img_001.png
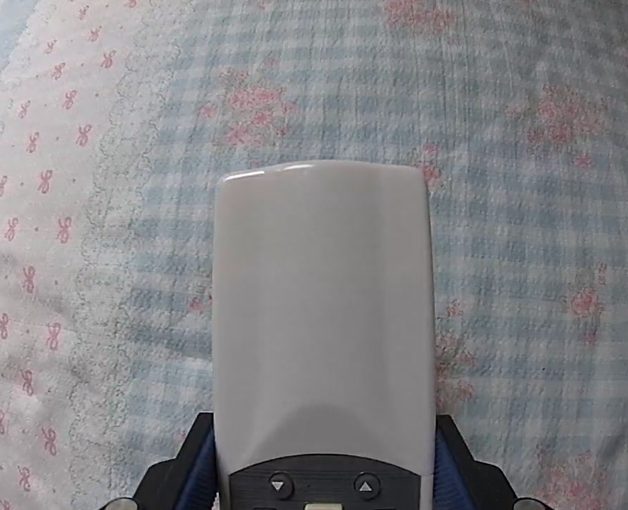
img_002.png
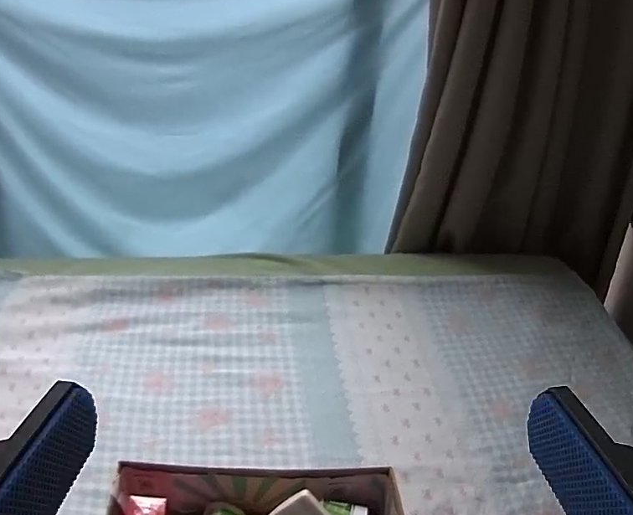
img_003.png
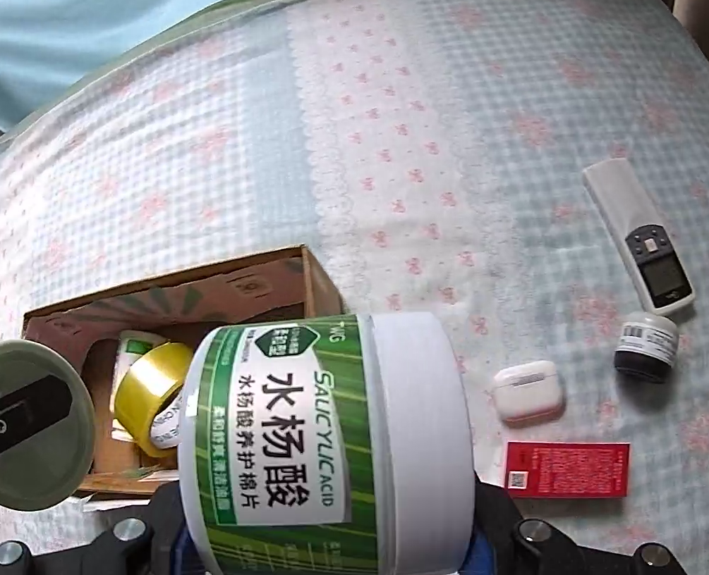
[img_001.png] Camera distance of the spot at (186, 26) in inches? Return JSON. {"value_in": 10.4}
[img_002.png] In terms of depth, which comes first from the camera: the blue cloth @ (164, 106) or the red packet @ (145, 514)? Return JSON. {"value": "red packet"}
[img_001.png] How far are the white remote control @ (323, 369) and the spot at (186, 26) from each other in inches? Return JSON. {"value_in": 10.4}
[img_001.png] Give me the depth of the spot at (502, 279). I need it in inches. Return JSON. {"value_in": 7.6}
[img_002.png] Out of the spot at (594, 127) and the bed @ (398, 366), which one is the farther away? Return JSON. {"value": "spot at (594, 127)"}
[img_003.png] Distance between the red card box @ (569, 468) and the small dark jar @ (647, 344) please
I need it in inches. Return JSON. {"value_in": 4.4}
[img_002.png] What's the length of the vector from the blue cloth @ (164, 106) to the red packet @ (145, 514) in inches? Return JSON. {"value_in": 34.0}
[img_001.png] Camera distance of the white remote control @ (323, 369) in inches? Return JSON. {"value_in": 3.9}
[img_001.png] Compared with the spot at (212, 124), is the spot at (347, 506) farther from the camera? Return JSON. {"value": false}
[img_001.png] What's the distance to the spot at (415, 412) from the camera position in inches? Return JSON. {"value_in": 3.8}
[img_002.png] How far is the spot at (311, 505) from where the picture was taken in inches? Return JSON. {"value_in": 19.5}
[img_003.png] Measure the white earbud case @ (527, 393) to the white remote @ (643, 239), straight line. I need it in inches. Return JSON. {"value_in": 7.2}
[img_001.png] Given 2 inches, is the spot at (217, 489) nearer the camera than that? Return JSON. {"value": false}
